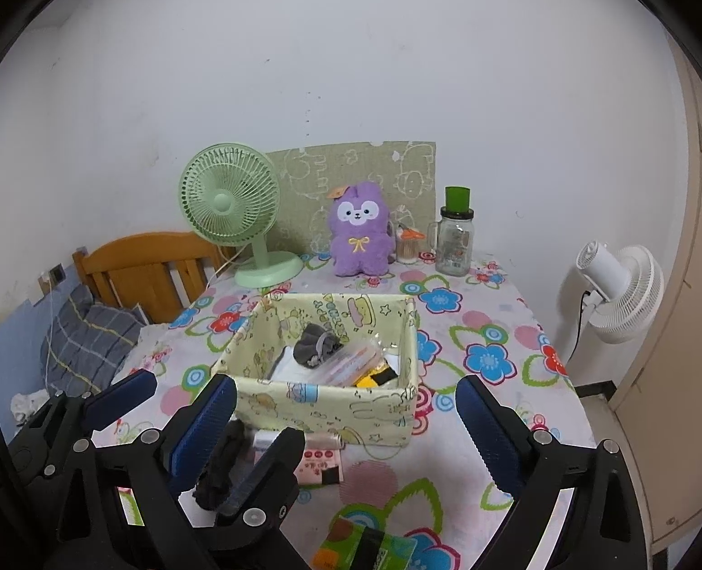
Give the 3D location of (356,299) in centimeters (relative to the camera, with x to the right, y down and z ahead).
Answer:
(0.7, 1.8, 34.7)

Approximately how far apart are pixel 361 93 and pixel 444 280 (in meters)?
0.472

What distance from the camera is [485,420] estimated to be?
8.1cm

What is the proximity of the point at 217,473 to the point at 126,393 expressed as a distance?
0.488 feet

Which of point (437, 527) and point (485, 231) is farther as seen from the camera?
point (485, 231)

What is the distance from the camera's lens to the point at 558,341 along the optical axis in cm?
78.4

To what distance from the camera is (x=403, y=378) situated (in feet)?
0.857

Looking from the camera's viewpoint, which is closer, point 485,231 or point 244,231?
point 244,231

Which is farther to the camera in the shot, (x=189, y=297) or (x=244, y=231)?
(x=189, y=297)

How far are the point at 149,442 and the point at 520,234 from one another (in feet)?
2.648

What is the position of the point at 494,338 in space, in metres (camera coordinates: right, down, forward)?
(0.226, 0.081, 0.393)

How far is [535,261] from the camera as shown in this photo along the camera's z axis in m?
0.674

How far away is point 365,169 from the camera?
24.97 inches

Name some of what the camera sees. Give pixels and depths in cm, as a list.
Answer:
- table (446, 461): 23.4 cm

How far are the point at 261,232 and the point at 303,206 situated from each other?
18.8 cm

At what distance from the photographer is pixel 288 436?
0.310ft

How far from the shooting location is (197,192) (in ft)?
1.533

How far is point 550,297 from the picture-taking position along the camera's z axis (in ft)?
2.351
